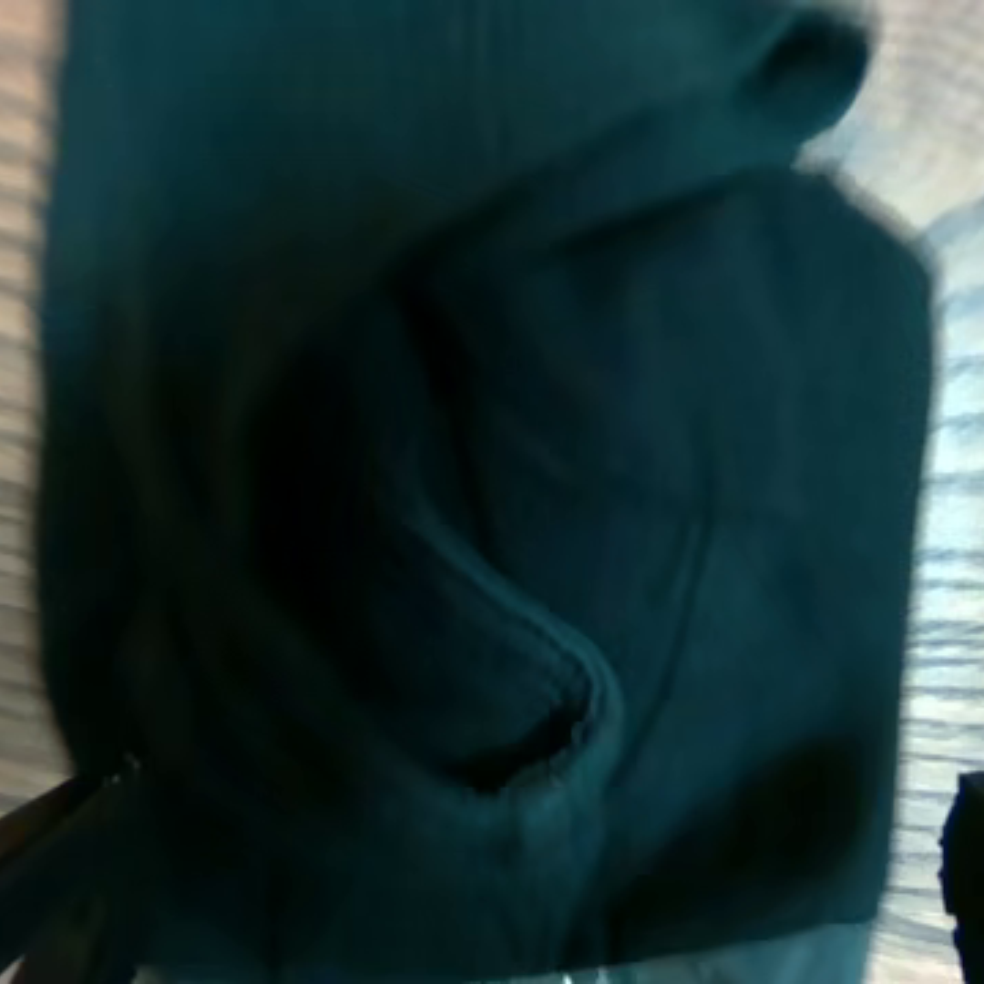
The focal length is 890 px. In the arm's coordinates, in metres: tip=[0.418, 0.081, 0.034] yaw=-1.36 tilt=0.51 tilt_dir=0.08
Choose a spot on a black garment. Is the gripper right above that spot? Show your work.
Black garment: pixel (479, 466)
Where the gripper would land: (531, 740)
Gap right in the picture ~ -0.008 m
Gap up in the picture ~ 0.040 m
Picture right, in the arm's axes = (cos(yaw), sin(yaw)) = (cos(-1.36), sin(-1.36)) = (0.209, -0.978)
Picture up, in the arm's axes = (-sin(yaw), cos(yaw)) = (0.978, 0.209)
Move = gap right * picture right + gap up * picture up = -0.008 * (0.209, -0.978) + 0.040 * (0.978, 0.209) = (0.037, 0.016) m
Target = tip + move = (0.418, 0.081) + (0.037, 0.016) = (0.455, 0.097) m
Distance to move = sqrt(0.037**2 + 0.016**2) = 0.040 m
Lined up (within 0.02 m)? 0.040 >= 0.02, so no
